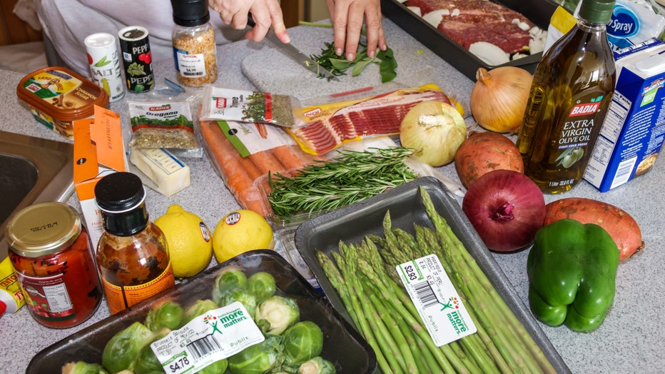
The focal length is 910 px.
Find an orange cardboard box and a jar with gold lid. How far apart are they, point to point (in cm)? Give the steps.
Orange cardboard box: pixel (96, 161), depth ≈ 96.0 cm
Jar with gold lid: pixel (53, 263), depth ≈ 88.7 cm
Offset in the image plane ≈ 10.4 cm
Depth offset = 96.0 − 88.7 = 7.3 cm
Total distance = √(offset in the image plane² + depth offset²) = √(10.4² + 7.3²) = 12.7 cm
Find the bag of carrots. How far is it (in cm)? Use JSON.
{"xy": [250, 158], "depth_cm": 114.3}
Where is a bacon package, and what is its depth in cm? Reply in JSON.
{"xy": [359, 118], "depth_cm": 120.7}
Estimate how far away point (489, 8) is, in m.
1.449
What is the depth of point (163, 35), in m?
1.451
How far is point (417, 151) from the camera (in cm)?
114.2
